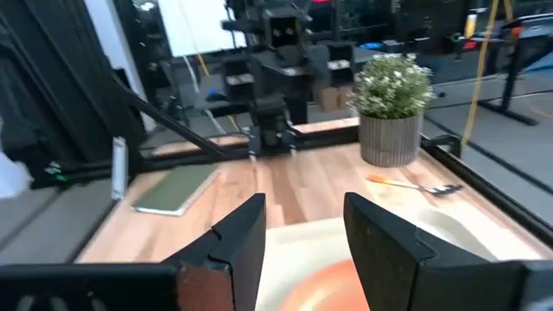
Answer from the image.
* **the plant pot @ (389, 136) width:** 13 cm.
